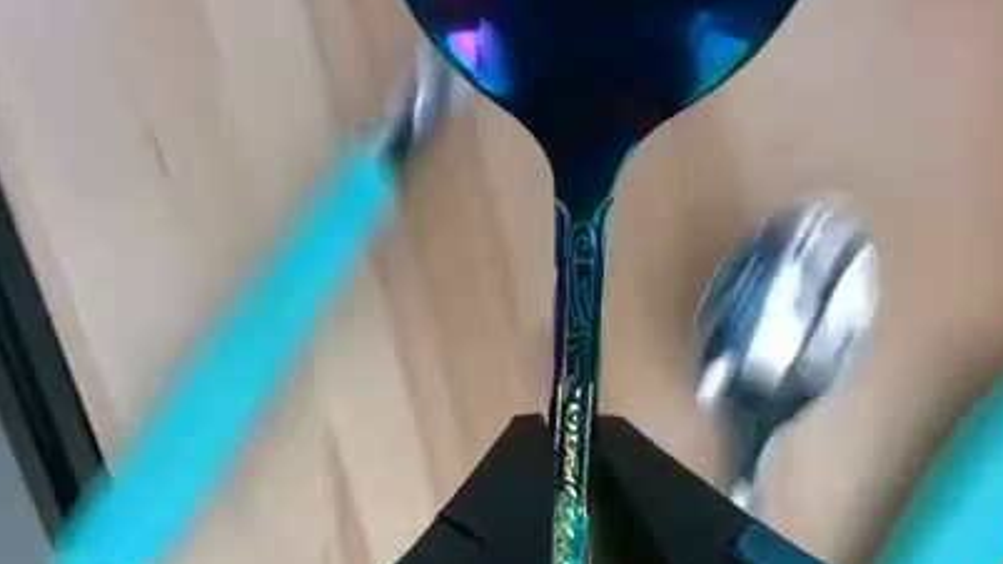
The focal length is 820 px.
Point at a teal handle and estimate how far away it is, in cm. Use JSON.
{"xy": [145, 500], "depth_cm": 15.6}
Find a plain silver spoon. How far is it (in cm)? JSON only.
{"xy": [789, 305], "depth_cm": 13.8}
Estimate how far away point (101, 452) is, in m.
0.17
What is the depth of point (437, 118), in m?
0.14
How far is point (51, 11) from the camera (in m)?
0.15
